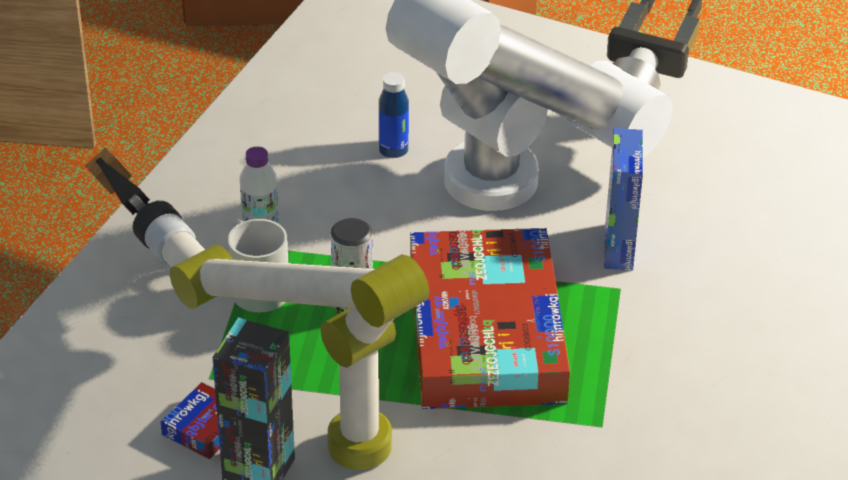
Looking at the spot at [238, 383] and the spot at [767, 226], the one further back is the spot at [767, 226].
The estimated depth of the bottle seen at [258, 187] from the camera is 2.75 m.
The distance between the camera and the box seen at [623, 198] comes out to 2.69 m.
